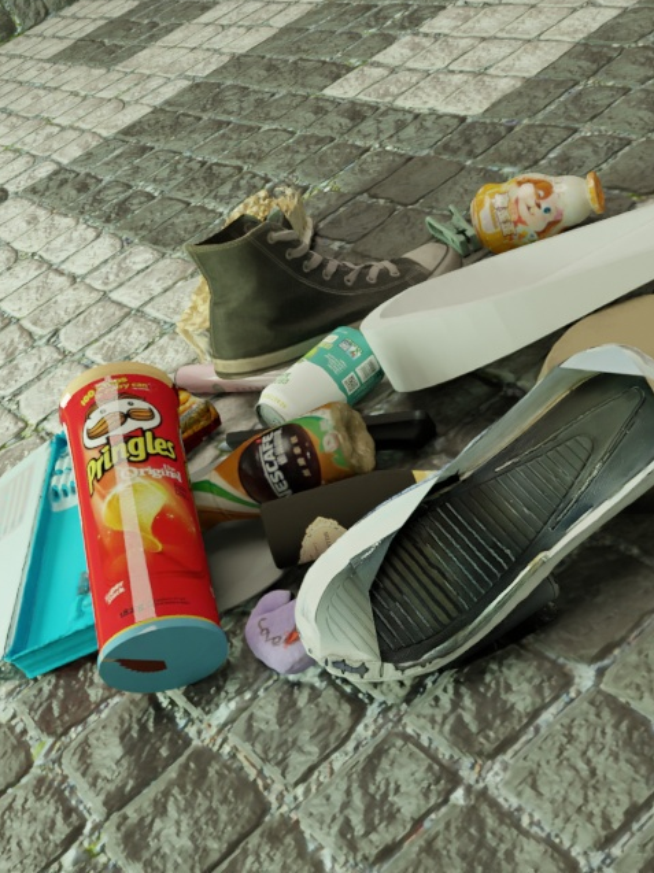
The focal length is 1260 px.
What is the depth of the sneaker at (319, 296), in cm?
105.2
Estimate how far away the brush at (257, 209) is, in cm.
120.5
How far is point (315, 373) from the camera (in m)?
0.96
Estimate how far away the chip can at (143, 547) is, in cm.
84.0
